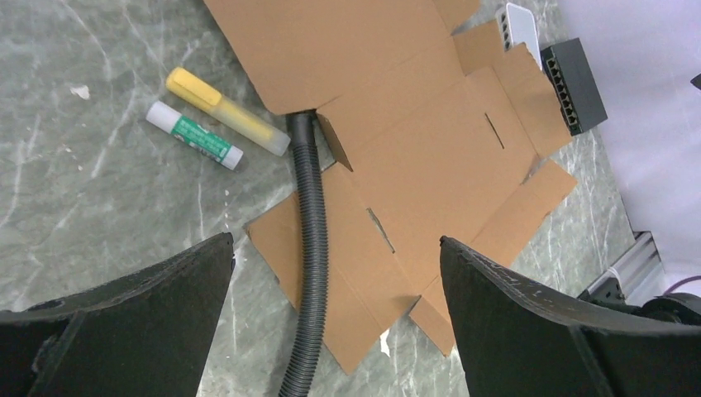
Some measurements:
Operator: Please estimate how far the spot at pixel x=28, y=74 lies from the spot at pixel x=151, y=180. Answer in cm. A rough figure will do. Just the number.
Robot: 11
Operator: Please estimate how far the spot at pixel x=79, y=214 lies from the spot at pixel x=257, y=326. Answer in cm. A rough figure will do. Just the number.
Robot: 17
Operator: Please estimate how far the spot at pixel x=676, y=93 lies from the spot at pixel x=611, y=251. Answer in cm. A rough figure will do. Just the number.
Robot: 30
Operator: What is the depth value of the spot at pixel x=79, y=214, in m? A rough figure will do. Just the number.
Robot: 0.27
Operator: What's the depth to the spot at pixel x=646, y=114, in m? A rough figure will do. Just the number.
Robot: 0.66
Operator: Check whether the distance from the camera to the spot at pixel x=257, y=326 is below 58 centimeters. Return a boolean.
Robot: true
